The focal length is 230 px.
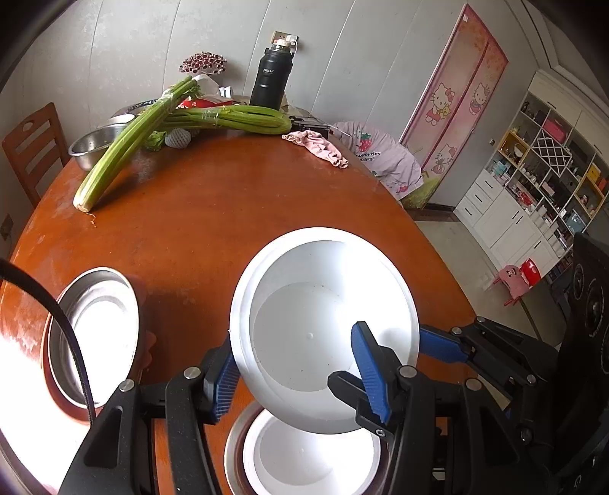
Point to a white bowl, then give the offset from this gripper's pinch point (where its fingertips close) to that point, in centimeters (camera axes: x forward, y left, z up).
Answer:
[320, 324], offset (2.0, -1.2, -0.4)

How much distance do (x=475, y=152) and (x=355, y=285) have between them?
277.6cm

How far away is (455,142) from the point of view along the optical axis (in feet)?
5.216

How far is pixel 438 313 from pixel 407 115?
1560 millimetres

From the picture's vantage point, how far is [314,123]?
698mm

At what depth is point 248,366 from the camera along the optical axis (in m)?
0.091

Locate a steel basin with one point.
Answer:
(91, 145)

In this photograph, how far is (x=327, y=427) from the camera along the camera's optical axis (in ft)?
0.303

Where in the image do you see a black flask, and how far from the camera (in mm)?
(274, 76), 518 mm

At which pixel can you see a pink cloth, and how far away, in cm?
[320,147], 56.4 cm

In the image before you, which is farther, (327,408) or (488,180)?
(488,180)

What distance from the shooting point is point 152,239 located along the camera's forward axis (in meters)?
0.272

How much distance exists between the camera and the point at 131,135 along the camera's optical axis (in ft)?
0.923

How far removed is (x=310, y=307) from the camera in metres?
0.151

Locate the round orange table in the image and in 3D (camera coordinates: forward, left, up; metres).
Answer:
(213,213), at (0.334, 0.135, 0.080)

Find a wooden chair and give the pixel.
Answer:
(31, 152)

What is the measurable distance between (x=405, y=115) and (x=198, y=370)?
70.57 inches

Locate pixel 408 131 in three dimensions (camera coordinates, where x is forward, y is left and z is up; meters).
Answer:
(1.387, -0.784, 0.993)

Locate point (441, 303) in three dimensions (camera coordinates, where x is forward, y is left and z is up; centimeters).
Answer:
(35.0, -24.3, -6.5)

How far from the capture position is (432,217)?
236.4 cm

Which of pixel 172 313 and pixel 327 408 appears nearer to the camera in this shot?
pixel 327 408

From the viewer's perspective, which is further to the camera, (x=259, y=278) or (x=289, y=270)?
(x=289, y=270)

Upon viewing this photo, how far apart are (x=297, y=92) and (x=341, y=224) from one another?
100.9cm
